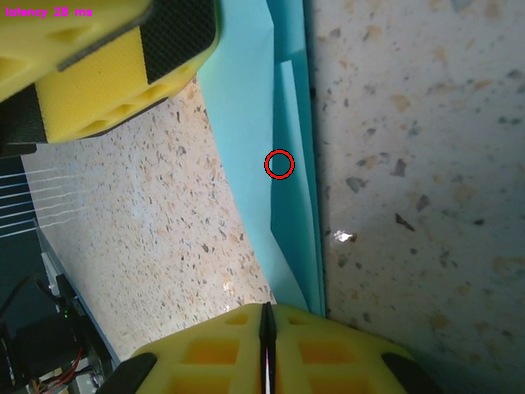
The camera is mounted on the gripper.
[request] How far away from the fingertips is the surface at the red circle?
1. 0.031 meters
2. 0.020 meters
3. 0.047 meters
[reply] 3
